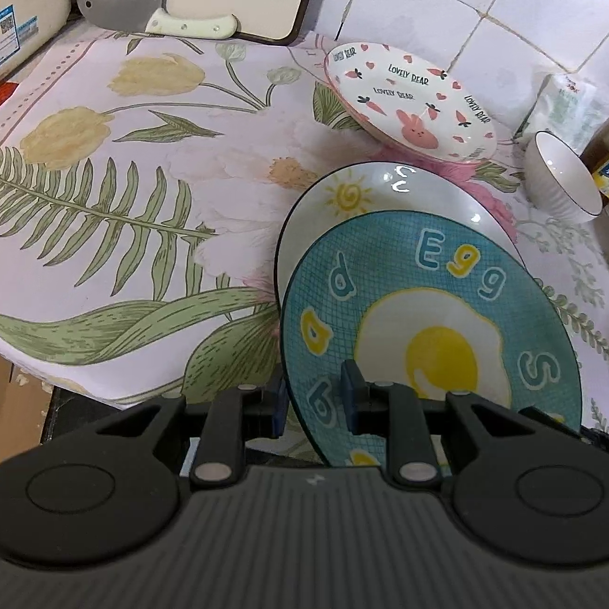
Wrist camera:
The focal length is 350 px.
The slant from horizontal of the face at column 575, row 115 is 65°.
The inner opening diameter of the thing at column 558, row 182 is 11 cm.
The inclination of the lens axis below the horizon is 66°.
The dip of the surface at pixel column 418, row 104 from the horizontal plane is 1°.
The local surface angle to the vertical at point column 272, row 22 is 11°.
